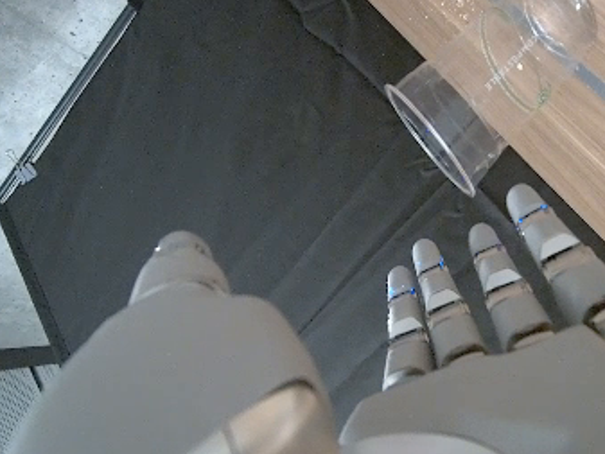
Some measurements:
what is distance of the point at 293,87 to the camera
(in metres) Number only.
0.752
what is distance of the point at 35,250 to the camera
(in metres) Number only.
1.040
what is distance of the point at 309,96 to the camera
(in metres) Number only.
0.731
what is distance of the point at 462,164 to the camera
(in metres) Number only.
0.233
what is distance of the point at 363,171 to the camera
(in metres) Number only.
0.645
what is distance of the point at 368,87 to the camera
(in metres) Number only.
0.674
